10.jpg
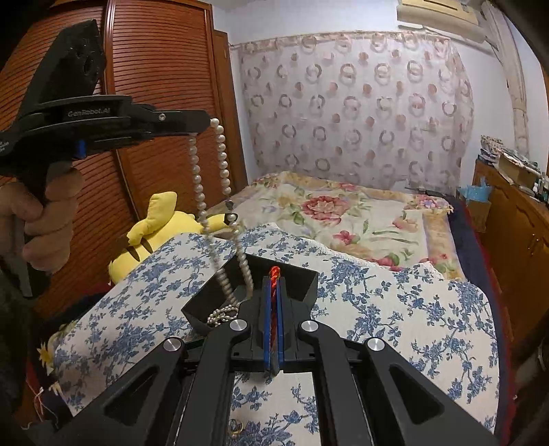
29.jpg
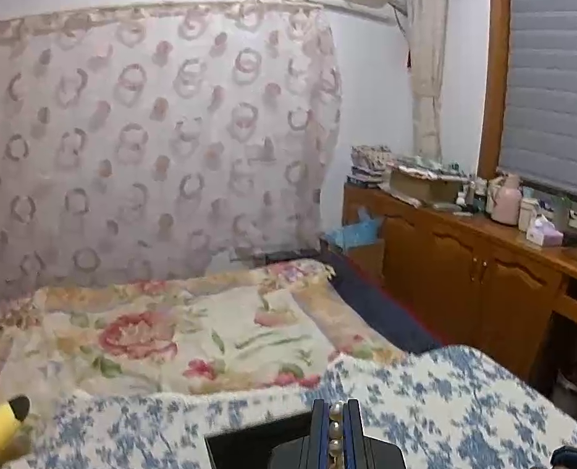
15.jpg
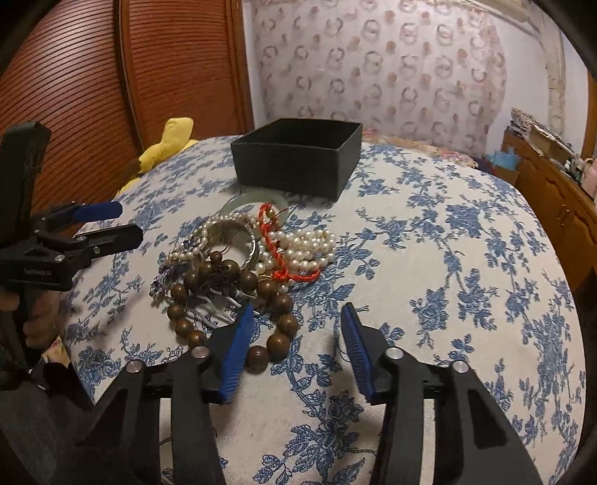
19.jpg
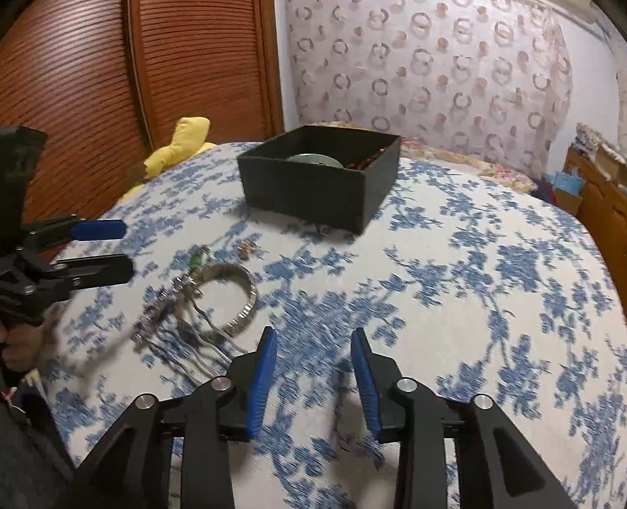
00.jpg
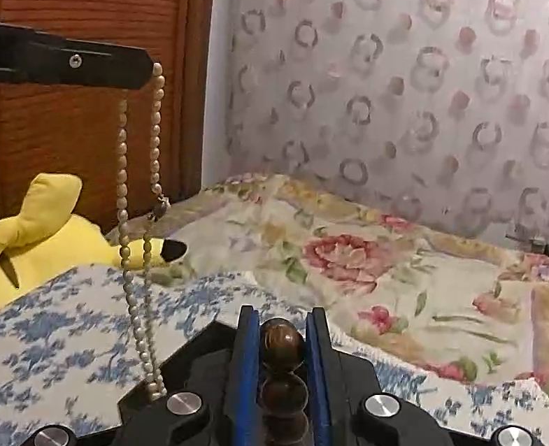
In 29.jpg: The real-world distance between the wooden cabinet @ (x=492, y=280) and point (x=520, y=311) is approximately 7.3 inches.
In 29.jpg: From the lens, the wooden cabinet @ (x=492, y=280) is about 55.6 inches away.
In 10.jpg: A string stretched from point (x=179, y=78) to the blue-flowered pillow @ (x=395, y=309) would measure 50.5 inches.
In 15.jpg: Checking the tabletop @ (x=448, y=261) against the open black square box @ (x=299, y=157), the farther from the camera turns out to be the open black square box.
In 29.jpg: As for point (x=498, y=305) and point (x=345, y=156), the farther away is point (x=345, y=156).
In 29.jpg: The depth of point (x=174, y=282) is 56.7 inches.
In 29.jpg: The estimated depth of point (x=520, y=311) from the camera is 50.4 inches.
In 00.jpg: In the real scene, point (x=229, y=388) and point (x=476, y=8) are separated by 83.3 inches, point to point.
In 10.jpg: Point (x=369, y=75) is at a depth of 52.7 inches.
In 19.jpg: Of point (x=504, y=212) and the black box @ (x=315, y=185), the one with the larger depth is point (x=504, y=212).
